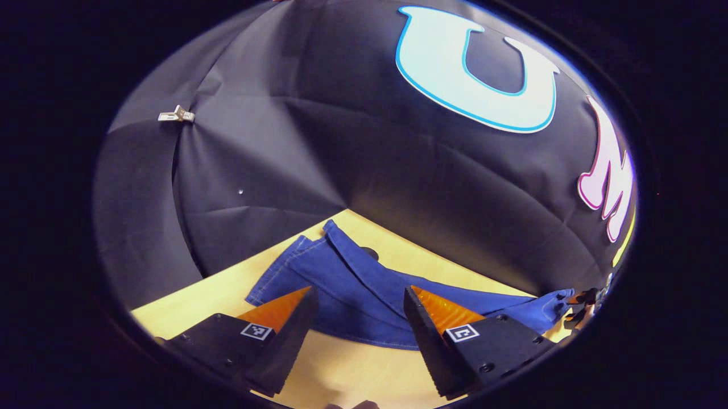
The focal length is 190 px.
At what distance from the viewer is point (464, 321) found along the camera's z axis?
74mm

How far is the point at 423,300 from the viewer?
0.111m

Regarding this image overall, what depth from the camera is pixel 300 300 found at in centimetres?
10.7

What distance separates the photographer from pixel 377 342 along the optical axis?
0.598 ft

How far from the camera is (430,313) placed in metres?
0.092

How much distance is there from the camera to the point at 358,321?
20.9cm

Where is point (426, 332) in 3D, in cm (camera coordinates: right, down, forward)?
(3.5, 8.0, 7.6)

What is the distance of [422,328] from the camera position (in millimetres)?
83

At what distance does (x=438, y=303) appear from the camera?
0.338 ft

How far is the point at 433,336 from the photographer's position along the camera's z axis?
0.068 m
